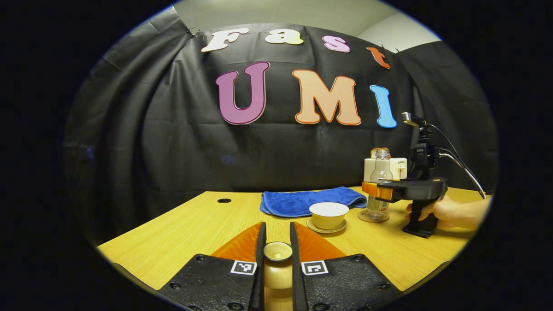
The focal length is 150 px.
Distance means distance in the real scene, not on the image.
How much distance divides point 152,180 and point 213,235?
0.53m

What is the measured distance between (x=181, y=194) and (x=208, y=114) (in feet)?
1.43

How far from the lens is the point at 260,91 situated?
0.51 meters

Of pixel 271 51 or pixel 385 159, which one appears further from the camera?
pixel 271 51

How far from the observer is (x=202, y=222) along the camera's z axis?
0.955 feet

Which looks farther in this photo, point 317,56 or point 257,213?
point 317,56

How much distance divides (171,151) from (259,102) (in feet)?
1.53

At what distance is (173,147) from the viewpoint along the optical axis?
0.56 meters

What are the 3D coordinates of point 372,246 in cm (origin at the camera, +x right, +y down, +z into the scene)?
(17.0, 18.2, 17.0)

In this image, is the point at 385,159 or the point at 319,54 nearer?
the point at 385,159

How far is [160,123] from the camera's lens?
0.53 metres

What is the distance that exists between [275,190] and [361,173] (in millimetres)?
430

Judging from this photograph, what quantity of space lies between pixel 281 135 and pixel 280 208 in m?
0.35

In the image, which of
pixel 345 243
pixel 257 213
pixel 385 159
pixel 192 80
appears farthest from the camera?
pixel 192 80

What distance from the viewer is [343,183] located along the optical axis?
0.63m

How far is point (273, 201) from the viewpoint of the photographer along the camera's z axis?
1.378ft

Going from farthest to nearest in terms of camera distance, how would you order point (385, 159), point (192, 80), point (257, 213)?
1. point (192, 80)
2. point (257, 213)
3. point (385, 159)

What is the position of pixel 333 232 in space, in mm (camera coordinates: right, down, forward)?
(119, 182, 251)

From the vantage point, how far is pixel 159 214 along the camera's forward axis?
1.626ft

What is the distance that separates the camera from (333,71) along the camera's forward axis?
626mm

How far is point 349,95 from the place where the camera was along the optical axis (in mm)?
622

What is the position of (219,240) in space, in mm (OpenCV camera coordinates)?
(-109, 182, 221)

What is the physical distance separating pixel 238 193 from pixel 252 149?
0.23 m
